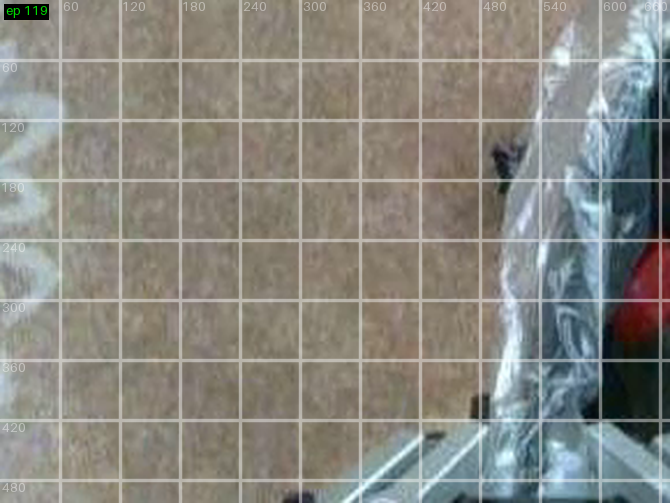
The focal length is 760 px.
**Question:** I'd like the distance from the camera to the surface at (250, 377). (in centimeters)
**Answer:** 50.0

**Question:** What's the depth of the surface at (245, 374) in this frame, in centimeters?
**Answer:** 50.1

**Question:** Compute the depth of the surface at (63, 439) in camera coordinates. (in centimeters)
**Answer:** 49.4

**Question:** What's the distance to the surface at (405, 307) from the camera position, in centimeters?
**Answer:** 51.0

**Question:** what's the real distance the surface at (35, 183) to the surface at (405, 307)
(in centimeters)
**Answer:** 25.8

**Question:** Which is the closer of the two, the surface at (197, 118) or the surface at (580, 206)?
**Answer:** surface at (580, 206)

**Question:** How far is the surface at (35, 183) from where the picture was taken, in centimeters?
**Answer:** 55.3

